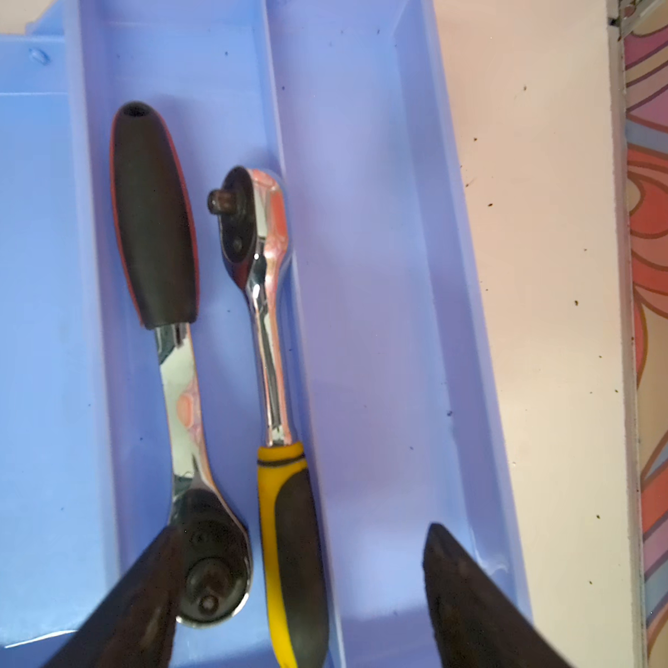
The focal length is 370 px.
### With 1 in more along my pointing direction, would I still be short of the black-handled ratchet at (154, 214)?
yes

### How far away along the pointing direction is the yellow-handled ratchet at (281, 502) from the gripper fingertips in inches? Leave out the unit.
0.7

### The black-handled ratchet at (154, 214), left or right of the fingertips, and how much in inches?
1.6 to the left

